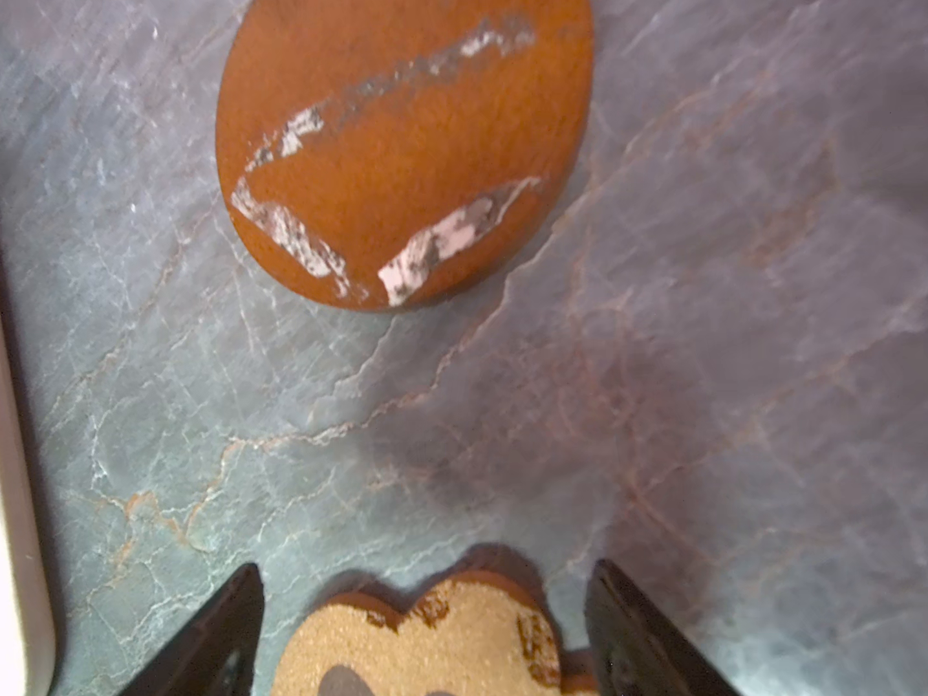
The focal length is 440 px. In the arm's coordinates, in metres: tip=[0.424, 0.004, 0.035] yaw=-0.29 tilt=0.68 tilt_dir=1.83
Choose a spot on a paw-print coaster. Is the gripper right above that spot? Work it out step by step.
Paw-print coaster: at (431, 659)
Spot straight below the gripper: (447, 554)
Gap right in the picture ≈ -0.003 m
Gap up in the picture ≈ -0.023 m
Picture right, in the arm's axes = (cos(yaw), sin(yaw)) = (cos(-0.29), sin(-0.29)) = (0.958, -0.286)
Picture up, in the arm's axes = (-sin(yaw), cos(yaw)) = (0.286, 0.958)
Move = gap right × picture right + gap up × picture up = -0.003 × (0.958, -0.286) + (-0.023) × (0.286, 0.958) = (-0.009, -0.021) m
Goal = tip + move = (0.424, 0.004) + (-0.009, -0.021) = (0.415, -0.017) m
Length of the move = √((-0.009)² + (-0.021)²) = 0.023 m
Lined up (within 0.02 m)? 0.023 ≥ 0.02, so no
